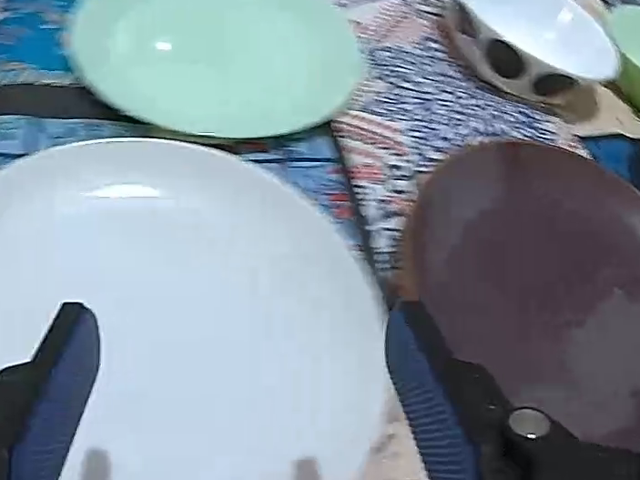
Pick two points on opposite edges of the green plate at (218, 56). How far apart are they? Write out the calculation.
Physical size ≈ 18.7 cm
Opposite edges: (63, 28), (364, 70)
Apparent size = √((364 - 63)² + (70 - 28)²) = 304 px
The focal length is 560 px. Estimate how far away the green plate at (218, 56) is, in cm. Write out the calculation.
Distance = focal length × physical size / apparent size = 560 × 18.7 / 304 = 34.4 cm
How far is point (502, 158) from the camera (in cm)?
27.6
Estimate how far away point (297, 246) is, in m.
0.24
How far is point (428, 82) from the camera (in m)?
0.33
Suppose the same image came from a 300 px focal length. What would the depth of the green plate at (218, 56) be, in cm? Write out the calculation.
Distance = focal length × physical size / apparent size = 300 × 18.7 / 304 = 18.5 cm
